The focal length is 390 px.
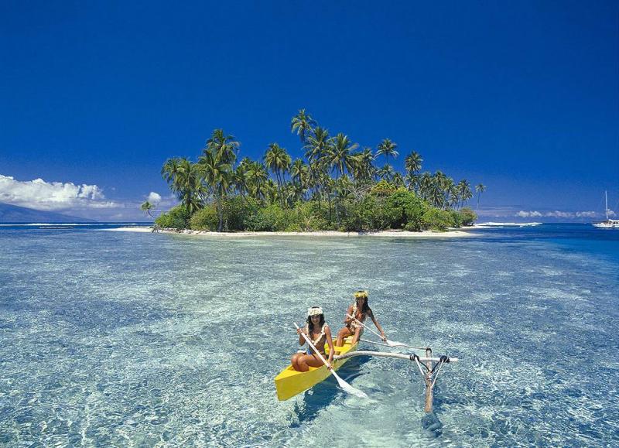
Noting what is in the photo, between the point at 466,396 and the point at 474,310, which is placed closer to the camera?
the point at 466,396

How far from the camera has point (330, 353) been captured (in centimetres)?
747

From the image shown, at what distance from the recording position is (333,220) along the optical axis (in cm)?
6862

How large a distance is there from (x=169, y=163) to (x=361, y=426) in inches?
3095

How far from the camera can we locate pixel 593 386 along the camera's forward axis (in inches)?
316

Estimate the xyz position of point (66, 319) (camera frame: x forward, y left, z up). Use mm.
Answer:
(12984, 8047, -3183)

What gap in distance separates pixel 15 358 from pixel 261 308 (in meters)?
7.50

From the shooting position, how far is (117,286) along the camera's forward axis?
19172 millimetres

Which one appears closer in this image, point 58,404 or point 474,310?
point 58,404

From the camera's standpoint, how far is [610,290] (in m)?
19.0

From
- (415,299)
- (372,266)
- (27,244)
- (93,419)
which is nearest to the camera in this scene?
(93,419)

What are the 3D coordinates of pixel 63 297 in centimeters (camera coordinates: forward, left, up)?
(1650, 1039, -310)

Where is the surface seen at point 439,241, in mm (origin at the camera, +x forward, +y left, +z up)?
(53031, -17666, -2306)

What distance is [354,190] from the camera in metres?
67.2

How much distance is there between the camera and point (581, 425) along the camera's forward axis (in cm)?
652

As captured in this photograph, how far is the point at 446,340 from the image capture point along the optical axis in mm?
10898

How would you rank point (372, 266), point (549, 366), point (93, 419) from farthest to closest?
point (372, 266)
point (549, 366)
point (93, 419)

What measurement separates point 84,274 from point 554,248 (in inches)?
1825

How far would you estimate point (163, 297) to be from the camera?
1662cm

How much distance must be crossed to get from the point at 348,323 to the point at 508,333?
18.8 feet

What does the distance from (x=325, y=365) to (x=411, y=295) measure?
1053cm

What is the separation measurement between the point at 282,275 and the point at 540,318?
13113 mm

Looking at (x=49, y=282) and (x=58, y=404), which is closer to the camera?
(x=58, y=404)
